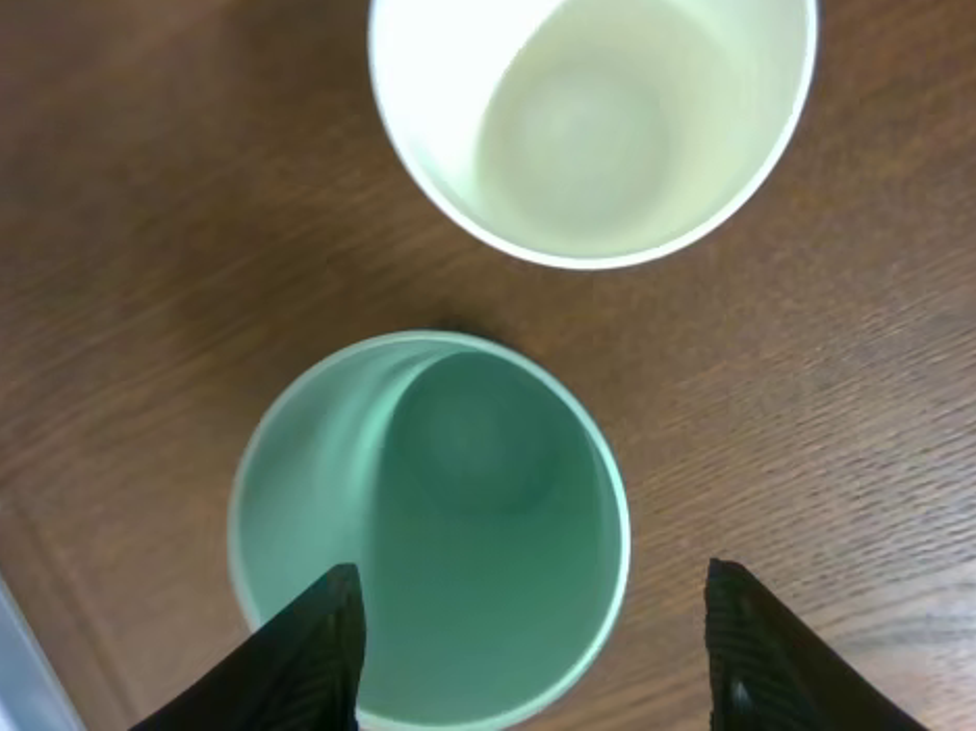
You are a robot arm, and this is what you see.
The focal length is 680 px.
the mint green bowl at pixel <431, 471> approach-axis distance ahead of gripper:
106 millimeters.
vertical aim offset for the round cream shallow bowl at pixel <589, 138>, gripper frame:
Up 46 millimeters.
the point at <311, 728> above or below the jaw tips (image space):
Below.
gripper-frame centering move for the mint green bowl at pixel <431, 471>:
Left 28 millimeters, down 51 millimeters.
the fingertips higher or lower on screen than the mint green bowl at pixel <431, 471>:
Lower.
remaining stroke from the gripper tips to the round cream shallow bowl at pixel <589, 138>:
138 millimeters.
